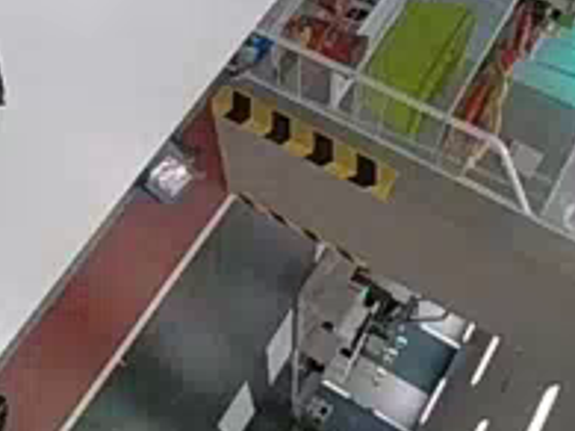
Q1. How far away does point x=204, y=308 sit from the point where this was shot? Answer in a sentence.
A1. Its depth is about 413 centimeters.

Q2. Based on this photo, what's the distance between point x=28, y=225 and point x=204, y=308? Tell me briefly.
A2. roughly 373 centimeters

Q3. Tell me how far into the scene point x=81, y=338 sits, measured from the camera. Tell me briefly.
A3. 270 centimeters.

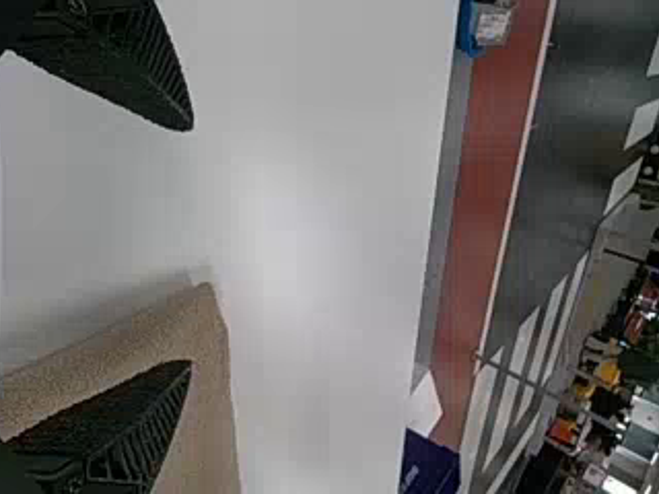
Q4. How far away does point x=612, y=56 sit from the point where this was shot? Answer in a sentence.
A4. Its depth is about 383 centimeters.

Q5. Based on this photo, what's the distance between point x=417, y=392 and point x=569, y=68? Tell me briefly.
A5. roughly 262 centimeters

Q6. Tell me how far into the scene point x=569, y=68 sits, measured from the camera. Tell me briefly.
A6. 315 centimeters.

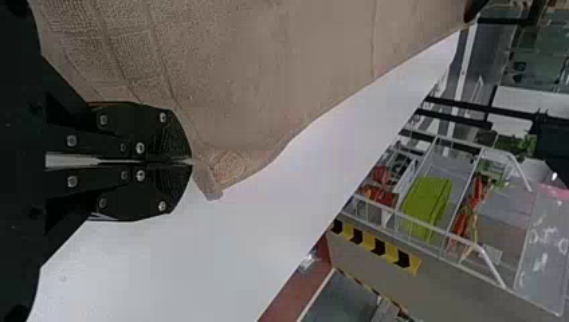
Q7. How far away does point x=306, y=46 sit from the point where this was shot? Answer in a sentence.
A7. Its depth is about 35 centimeters.

Q8. Based on this photo, what's the distance between point x=121, y=242 and point x=171, y=250? Tell me briefly.
A8. roughly 5 centimeters

Q9. Tell me how far into the scene point x=171, y=250 sits, measured from the camera. Tell me briefly.
A9. 29 centimeters.

